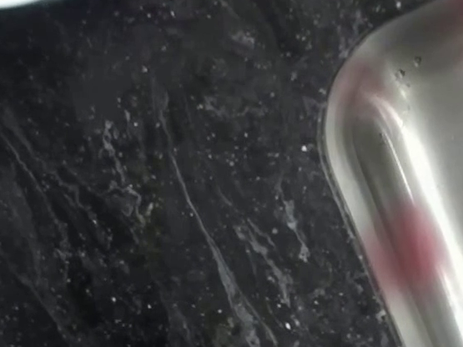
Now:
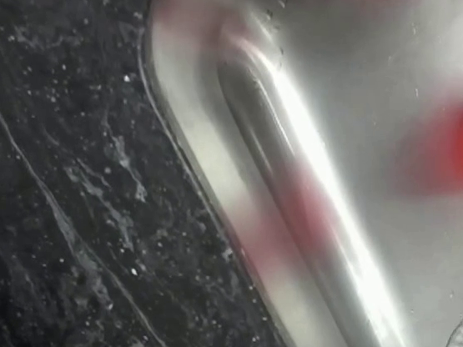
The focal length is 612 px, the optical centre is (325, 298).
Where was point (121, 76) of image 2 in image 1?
[299, 146]
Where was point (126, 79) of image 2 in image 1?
[303, 149]
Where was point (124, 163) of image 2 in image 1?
[292, 225]
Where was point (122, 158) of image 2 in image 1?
[290, 221]
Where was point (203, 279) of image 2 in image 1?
[354, 337]
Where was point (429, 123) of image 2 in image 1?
out of view
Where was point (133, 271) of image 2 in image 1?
[286, 325]
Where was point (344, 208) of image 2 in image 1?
[458, 261]
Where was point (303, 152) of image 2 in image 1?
[424, 205]
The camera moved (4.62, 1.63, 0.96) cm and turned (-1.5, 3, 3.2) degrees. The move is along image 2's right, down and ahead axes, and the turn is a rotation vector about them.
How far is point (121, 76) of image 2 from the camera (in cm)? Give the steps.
In image 1: (299, 146)
Lens distortion: small
Without the rotation = (299, 146) rotated by (1.5, -3, -3.2) degrees = (258, 131)
Disparity in x = 258 − 121 = 137 px
Pixels from centre = 258 − 325 = -67 px
Depth = (focal length × move right − pixels from centre × move ahead) / disparity = (612 × 4.62 − (-67) × 0.96) / 137 = (2827.44 − (-64.32)) / 137 = 2891.76 / 137 = 21.1 cm
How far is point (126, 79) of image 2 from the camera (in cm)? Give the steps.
In image 1: (303, 149)
Lens distortion: small
Without the rotation = (303, 149) rotated by (1.5, -3, -3.2) degrees = (262, 134)
Disparity in x = 262 − 126 = 136 px
Pixels from centre = 262 − 325 = -63 px
Depth = (focal length × move right − pixels from centre × move ahead) / disparity = (612 × 4.62 − (-63) × 0.96) / 136 = (2827.44 − (-60.48)) / 136 = 2887.92 / 136 = 21.2 cm
